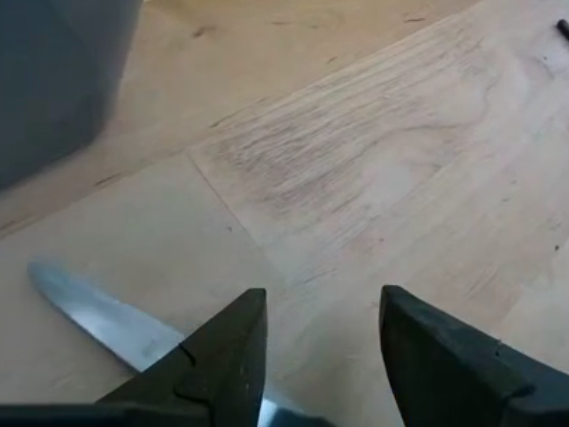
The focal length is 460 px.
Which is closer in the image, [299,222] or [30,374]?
[30,374]

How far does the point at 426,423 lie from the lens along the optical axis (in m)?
0.080

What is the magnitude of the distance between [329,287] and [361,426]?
3.8cm

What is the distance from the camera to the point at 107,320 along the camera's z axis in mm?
108

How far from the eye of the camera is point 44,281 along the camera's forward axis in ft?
0.358

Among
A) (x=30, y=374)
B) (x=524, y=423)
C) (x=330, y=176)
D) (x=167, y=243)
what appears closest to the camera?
(x=524, y=423)

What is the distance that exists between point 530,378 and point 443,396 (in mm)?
15

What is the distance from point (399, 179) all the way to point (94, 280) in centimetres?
9.8

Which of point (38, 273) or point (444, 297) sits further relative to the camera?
point (444, 297)

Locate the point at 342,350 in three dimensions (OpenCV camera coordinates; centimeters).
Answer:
(1.6, 3.8, 12.4)

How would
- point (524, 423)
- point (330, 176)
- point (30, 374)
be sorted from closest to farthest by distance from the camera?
point (524, 423) < point (30, 374) < point (330, 176)

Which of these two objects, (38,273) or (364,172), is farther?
(364,172)

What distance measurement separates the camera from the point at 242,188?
138mm

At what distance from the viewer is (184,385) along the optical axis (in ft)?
0.202

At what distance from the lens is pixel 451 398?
0.070m

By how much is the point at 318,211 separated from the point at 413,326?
62 millimetres

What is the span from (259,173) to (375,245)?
42 mm

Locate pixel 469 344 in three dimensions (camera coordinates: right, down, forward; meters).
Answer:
(0.030, 0.021, 0.074)

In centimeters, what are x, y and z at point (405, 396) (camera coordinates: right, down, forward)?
(2.4, 3.6, 8.9)

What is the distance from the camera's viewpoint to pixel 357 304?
0.131 meters

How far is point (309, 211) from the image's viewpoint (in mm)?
140

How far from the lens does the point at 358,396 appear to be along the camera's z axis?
0.390 ft

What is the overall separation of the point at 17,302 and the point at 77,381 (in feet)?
0.078
